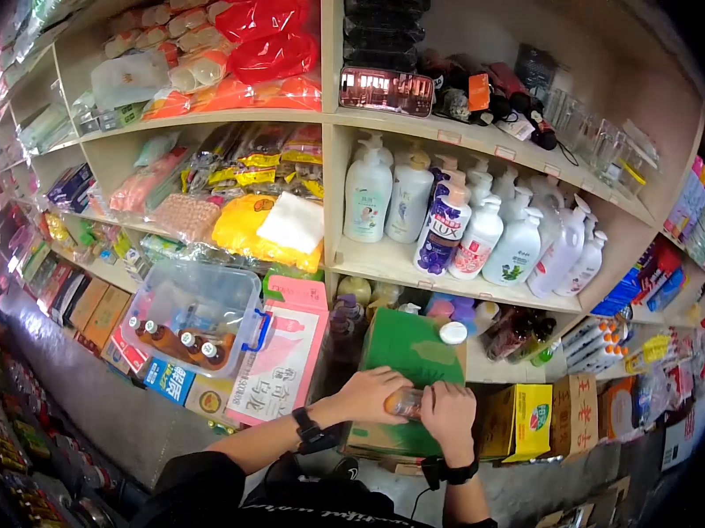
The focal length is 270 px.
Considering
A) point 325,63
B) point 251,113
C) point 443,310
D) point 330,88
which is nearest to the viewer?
point 325,63

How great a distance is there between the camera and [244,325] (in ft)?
1.843

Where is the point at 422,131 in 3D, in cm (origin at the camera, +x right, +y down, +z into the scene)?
(11.3, -20.6, 38.2)

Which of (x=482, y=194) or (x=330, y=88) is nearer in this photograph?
(x=330, y=88)

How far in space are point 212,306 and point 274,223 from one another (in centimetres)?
47.1

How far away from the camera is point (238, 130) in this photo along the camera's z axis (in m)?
0.735

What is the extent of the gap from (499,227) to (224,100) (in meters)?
0.621

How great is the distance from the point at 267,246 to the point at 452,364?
0.499 metres

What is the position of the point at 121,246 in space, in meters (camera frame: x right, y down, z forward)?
(-1.071, -0.071, 0.924)

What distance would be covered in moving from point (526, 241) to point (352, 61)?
520 millimetres

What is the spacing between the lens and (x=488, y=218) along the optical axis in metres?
0.533

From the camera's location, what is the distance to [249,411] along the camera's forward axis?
0.479m

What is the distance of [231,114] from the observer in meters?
0.404

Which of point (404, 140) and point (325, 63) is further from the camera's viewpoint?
point (404, 140)

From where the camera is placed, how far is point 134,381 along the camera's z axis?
2.723 ft

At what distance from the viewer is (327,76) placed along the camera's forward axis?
0.320m

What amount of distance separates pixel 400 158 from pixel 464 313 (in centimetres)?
48.9

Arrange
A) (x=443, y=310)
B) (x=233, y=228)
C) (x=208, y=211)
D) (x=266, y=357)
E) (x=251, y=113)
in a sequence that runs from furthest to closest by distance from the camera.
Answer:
(x=443, y=310), (x=208, y=211), (x=233, y=228), (x=266, y=357), (x=251, y=113)

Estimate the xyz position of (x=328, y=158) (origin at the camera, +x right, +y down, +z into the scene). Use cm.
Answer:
(-3.9, -17.8, 43.5)

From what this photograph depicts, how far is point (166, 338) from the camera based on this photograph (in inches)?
22.30

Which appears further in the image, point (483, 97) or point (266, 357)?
point (266, 357)

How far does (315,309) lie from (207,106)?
1.645 feet

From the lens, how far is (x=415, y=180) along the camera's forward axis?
578mm
